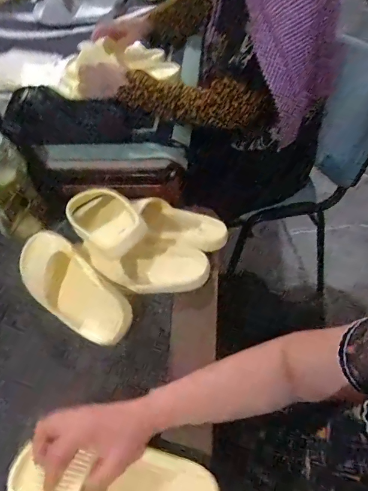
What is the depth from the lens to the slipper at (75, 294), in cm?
57.8
